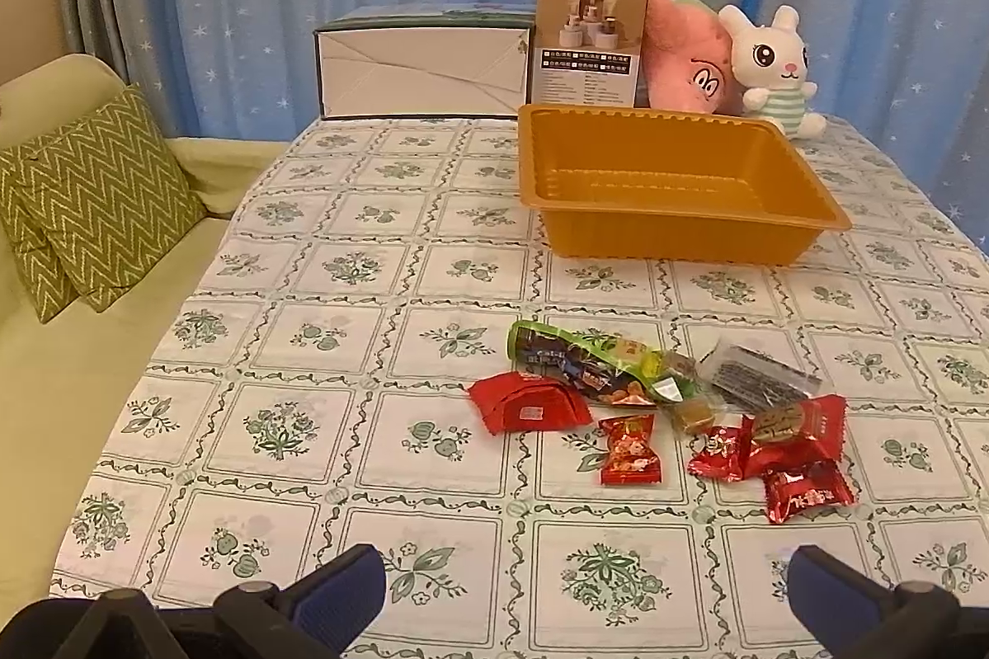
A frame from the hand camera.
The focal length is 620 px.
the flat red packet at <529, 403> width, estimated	33 millimetres.
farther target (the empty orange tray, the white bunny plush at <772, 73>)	The white bunny plush.
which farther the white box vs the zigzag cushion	The zigzag cushion.
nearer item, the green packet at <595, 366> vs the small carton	The green packet.
